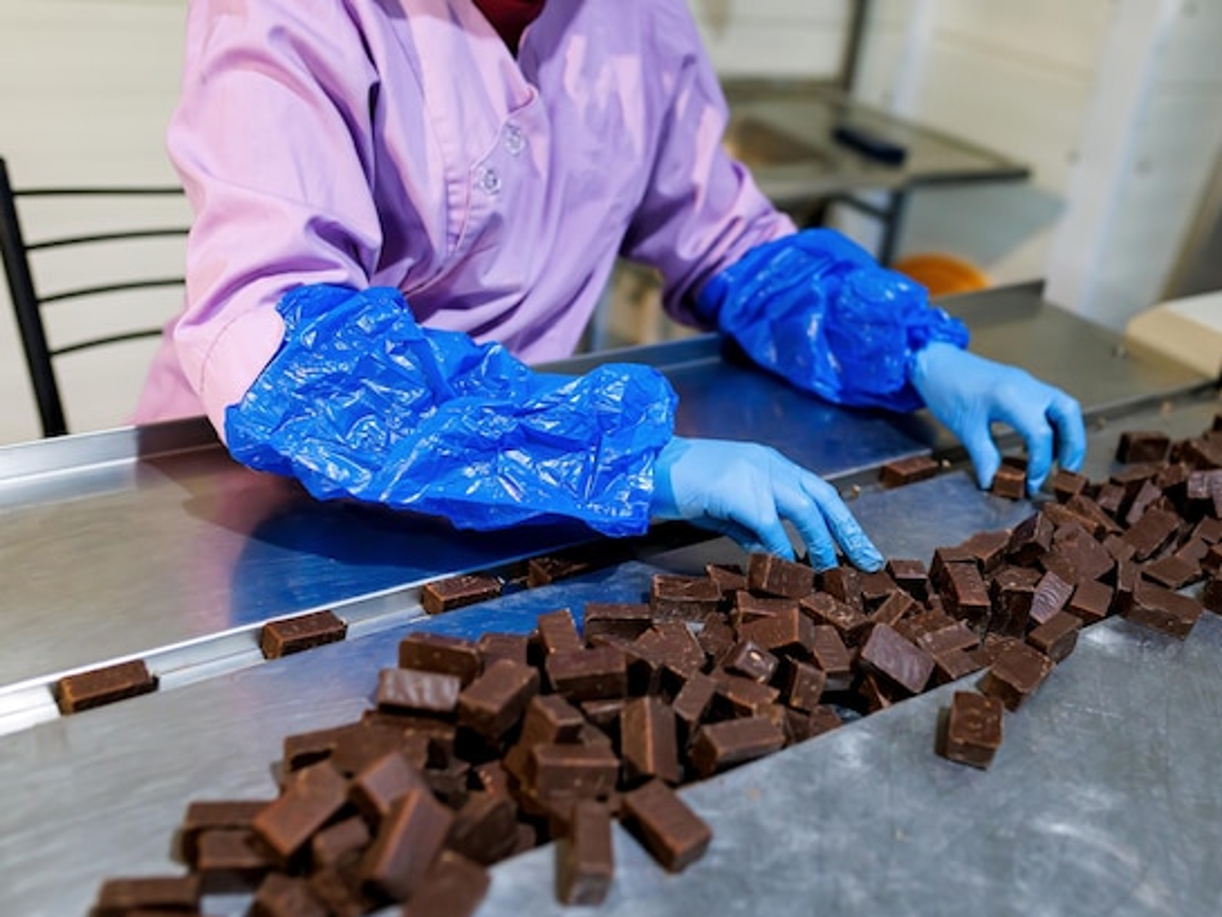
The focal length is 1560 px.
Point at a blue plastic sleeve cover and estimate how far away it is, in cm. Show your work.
Position in the image: (449, 420)
Edges: (256, 384), (651, 460)
Size in the image = √((651 − 256)² + (460 − 384)²) = 402 px
Physical size ≈ 27.0 cm
Depth = focal length × physical size ÷ size in the image = 1560 × 27.0 ÷ 402 = 104.8 cm
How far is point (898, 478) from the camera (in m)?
1.293
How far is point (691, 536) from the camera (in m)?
1.187
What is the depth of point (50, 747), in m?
0.915
